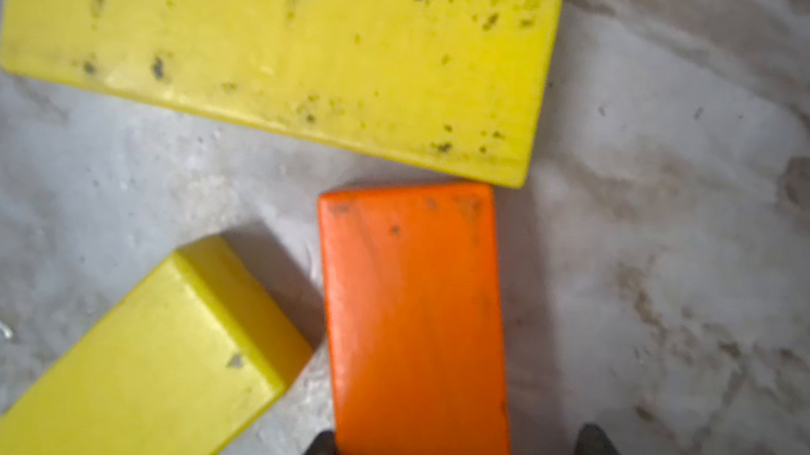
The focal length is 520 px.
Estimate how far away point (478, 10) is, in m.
0.080
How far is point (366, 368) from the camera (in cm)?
8.2
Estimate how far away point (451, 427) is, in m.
0.082
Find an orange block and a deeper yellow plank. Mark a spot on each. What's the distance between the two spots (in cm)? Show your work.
Orange block: at (412, 287), depth ≈ 8.1 cm
Deeper yellow plank: at (192, 354), depth ≈ 8.5 cm
Difference across the image ≈ 3.8 cm
Depth difference = 8.5 − 8.1 = 0.4 cm
Distance = √(difference across the image² + depth difference²) = √(3.8² + 0.4²) = 3.8 cm
